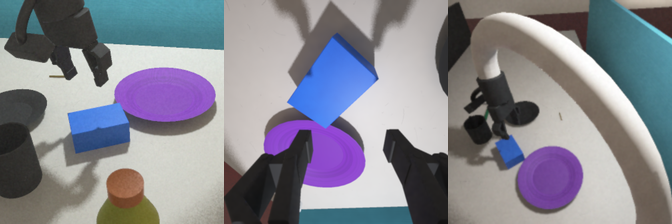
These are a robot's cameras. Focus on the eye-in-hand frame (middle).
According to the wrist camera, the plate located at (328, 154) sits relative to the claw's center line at 13 cm down.
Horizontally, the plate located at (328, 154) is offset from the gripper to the left.
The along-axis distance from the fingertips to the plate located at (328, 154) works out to 12 cm.
